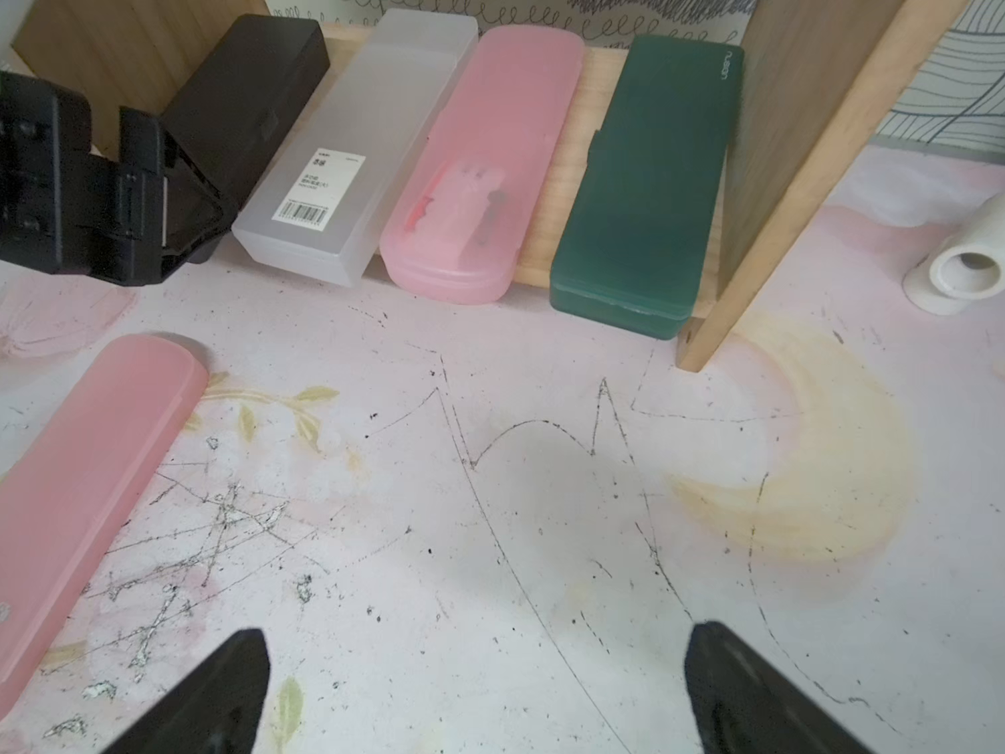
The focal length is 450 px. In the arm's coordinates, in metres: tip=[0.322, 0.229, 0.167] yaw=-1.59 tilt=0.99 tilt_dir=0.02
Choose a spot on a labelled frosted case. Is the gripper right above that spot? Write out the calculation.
Labelled frosted case: pixel (311, 221)
Going straight down, the gripper lands at: (489, 663)
Error right in the picture ≈ -0.092 m
Error up in the picture ≈ 0.189 m
Picture right, in the arm's axes = (cos(yaw), sin(yaw)) = (cos(-1.59), sin(-1.59)) = (-0.019, -1.000)
Picture up, in the arm's axes = (-sin(yaw), cos(yaw)) = (1.000, -0.019)
Move = error right × picture right + error up × picture up = -0.092 × (-0.019, -1.000) + 0.189 × (1.000, -0.019) = (0.191, 0.088) m
Goal = tip + move = (0.322, 0.229) + (0.191, 0.088) = (0.513, 0.317) m
Length of the move = √(0.191² + 0.088²) = 0.210 m
Lined up (within 0.02 m)? 0.210 ≥ 0.02, so no
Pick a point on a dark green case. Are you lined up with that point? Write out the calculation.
Dark green case: pixel (632, 246)
Going straight down, the gripper lands at: (489, 663)
Error right in the picture ≈ 0.074 m
Error up in the picture ≈ 0.164 m
Picture right, in the arm's axes = (cos(yaw), sin(yaw)) = (cos(-1.59), sin(-1.59)) = (-0.019, -1.000)
Picture up, in the arm's axes = (-sin(yaw), cos(yaw)) = (1.000, -0.019)
Move = error right × picture right + error up × picture up = 0.074 × (-0.019, -1.000) + 0.164 × (1.000, -0.019) = (0.163, -0.077) m
Goal = tip + move = (0.322, 0.229) + (0.163, -0.077) = (0.485, 0.152) m
Length of the move = √(0.163² + (-0.077)²) = 0.180 m
Lined up (within 0.02 m)? 0.180 ≥ 0.02, so no
